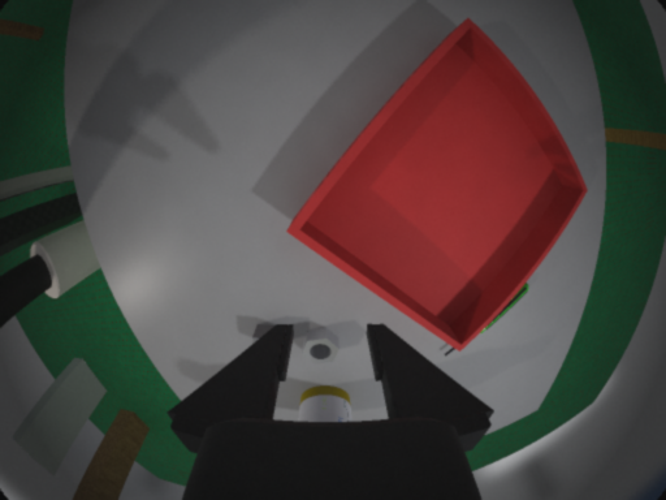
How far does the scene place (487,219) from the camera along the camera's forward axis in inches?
8.01

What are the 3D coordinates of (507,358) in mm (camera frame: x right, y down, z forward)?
(246, 153, 277)

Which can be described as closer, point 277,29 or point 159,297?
point 277,29

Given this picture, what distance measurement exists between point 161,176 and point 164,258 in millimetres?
79

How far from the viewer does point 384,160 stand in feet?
0.61

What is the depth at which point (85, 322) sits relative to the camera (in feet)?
4.39

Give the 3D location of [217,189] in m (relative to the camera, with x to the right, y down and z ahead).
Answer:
(-0.095, -0.050, 0.192)

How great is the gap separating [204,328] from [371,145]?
241mm

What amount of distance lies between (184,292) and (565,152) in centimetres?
39.1

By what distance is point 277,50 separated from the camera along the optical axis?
0.504ft

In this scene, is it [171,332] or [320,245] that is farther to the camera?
[171,332]

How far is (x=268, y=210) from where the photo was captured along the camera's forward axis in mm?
200

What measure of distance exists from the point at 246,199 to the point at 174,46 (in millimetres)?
164

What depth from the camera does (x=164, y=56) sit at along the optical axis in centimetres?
14.5

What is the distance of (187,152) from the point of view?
0.589 feet

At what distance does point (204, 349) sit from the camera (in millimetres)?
252

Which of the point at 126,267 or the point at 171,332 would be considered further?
the point at 171,332
